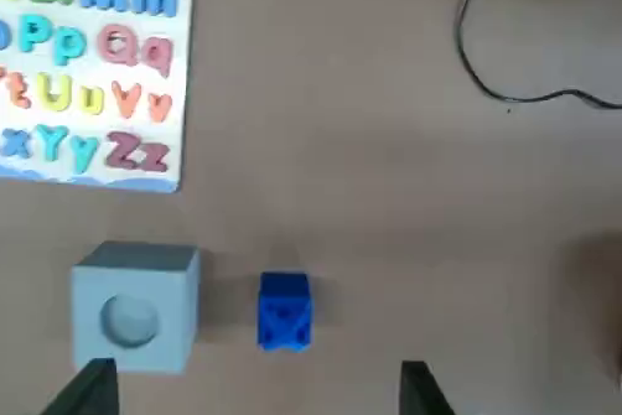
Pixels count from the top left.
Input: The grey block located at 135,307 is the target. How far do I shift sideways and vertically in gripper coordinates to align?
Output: It's 12.2 cm to the left and 6.1 cm down.
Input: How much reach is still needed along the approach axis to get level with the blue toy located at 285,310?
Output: Around 24.1 cm to go.
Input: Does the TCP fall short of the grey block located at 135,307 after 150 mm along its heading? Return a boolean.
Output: true
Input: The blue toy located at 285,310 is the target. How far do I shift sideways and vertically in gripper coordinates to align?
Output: To line the gripper up with the blue toy located at 285,310 in its own frame, it should move 0.3 cm to the right and 6.3 cm down.
